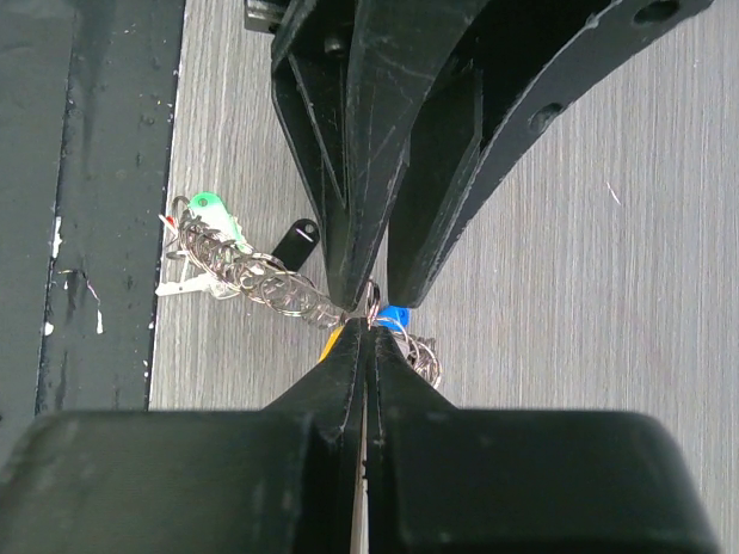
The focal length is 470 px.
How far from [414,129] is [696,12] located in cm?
7.7

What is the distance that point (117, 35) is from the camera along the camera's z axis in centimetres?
29.4

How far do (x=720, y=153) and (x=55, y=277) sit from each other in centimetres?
59.2

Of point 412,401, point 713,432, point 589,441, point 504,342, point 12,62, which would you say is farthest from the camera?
point 713,432

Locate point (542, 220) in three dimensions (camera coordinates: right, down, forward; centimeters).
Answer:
(14.7, -4.8, 39.5)

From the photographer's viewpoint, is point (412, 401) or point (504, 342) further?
point (504, 342)

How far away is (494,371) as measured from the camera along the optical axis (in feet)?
1.24

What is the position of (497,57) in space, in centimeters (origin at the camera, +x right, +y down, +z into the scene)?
(3.1, -5.4, 11.4)

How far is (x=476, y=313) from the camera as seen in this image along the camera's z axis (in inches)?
14.68

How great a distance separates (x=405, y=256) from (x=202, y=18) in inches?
10.18

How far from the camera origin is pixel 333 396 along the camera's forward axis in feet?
0.28

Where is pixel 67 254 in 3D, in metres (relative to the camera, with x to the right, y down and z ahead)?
(-0.184, -0.013, 0.284)

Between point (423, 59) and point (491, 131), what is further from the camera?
point (491, 131)

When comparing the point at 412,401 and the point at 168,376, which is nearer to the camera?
the point at 412,401

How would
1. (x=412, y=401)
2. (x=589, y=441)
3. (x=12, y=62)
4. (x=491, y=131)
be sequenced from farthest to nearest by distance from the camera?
(x=12, y=62) > (x=491, y=131) > (x=412, y=401) > (x=589, y=441)

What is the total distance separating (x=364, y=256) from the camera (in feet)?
0.45

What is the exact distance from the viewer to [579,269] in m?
0.41

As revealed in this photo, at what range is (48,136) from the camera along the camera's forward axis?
0.28 meters

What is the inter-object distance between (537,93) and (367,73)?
43mm

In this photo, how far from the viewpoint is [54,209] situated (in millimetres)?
280

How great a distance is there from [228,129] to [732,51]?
20.30 inches

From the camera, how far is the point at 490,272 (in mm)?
377

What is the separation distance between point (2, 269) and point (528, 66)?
0.30 meters
